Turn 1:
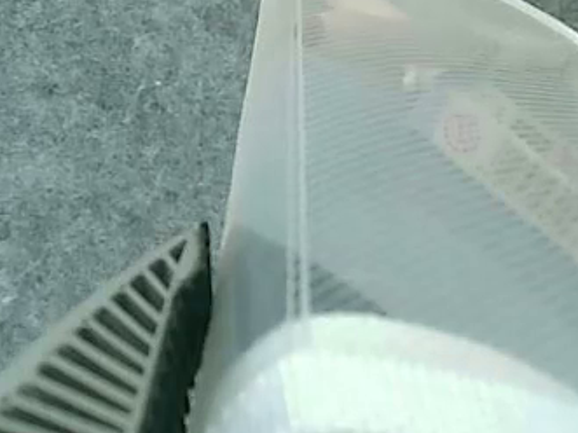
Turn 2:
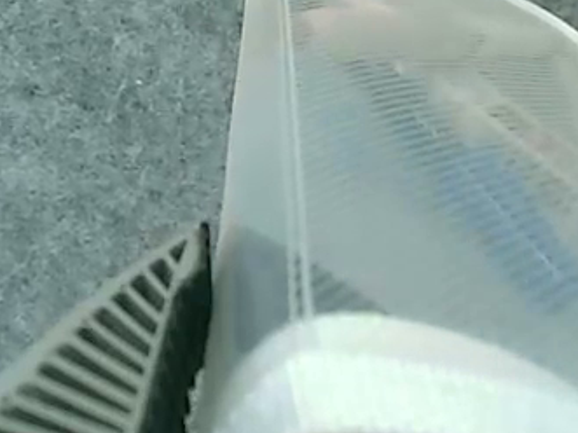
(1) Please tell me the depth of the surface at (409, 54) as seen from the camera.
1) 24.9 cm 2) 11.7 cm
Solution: 1)
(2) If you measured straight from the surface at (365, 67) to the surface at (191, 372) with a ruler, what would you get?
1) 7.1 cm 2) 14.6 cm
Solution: 2)
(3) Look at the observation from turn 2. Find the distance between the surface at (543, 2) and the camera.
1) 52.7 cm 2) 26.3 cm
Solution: 2)
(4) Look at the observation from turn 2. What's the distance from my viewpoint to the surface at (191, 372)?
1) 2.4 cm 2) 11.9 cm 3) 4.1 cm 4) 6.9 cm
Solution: 2)
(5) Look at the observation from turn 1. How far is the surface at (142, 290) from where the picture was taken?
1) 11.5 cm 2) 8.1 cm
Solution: 1)
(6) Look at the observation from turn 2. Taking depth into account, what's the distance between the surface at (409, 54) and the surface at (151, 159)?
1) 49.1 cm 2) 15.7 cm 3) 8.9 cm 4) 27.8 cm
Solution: 3)
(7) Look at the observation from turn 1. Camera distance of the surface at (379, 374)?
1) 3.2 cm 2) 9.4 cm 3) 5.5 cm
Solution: 2)
